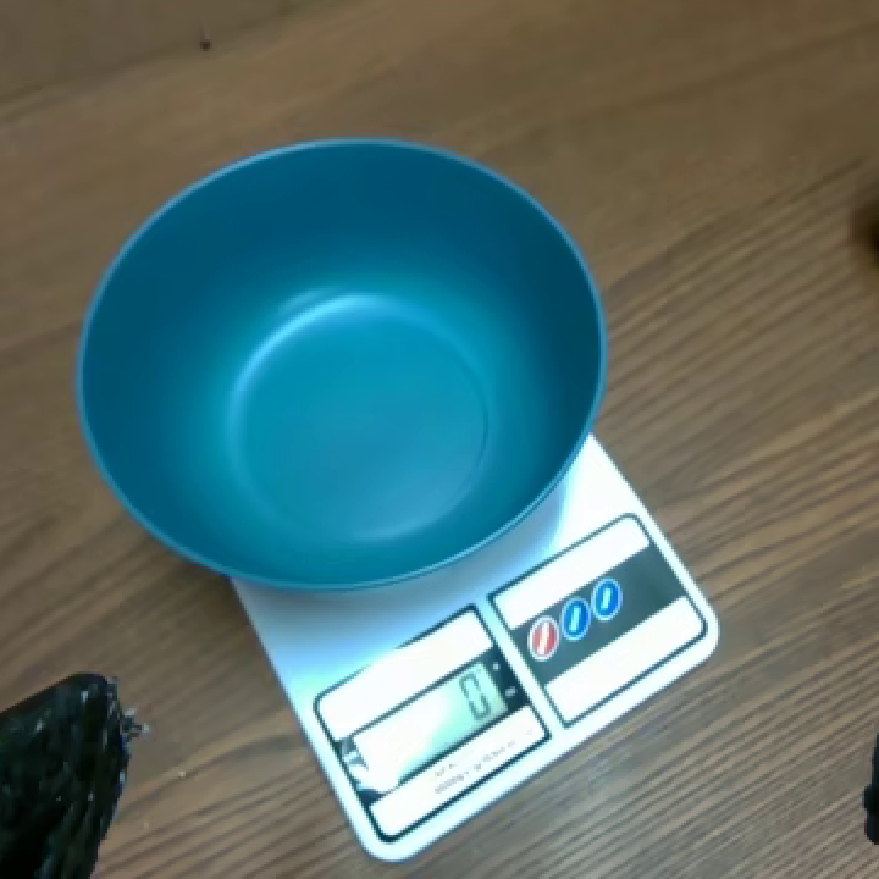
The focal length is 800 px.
The approach-axis offset between the TCP and the empty blue bowl at 340,367 is 8.9 inches.
The side offset from the fingertips to the empty blue bowl at 340,367 works out to 2.7 inches to the left.
The forward offset of the white scale at 535,672 from the gripper's fingertips along the tool axis is 6.0 inches.
The side-to-side move that centers the gripper on the white scale at 535,672 is 0.4 inches to the right.
